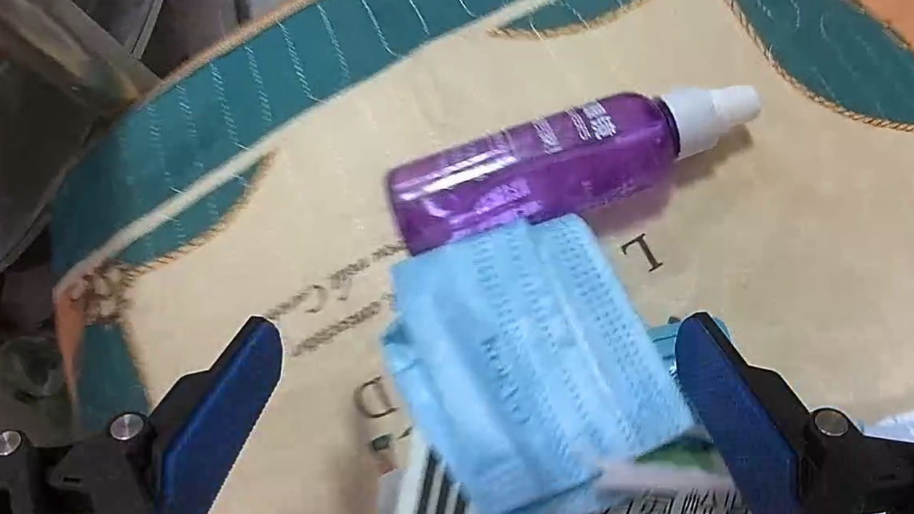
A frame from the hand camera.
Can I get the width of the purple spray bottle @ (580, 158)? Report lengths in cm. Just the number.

2.9

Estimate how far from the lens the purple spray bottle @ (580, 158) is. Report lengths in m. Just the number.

0.138

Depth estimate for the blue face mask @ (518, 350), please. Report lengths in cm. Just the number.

11.3

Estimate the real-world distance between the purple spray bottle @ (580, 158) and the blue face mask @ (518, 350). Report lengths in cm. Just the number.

5.7

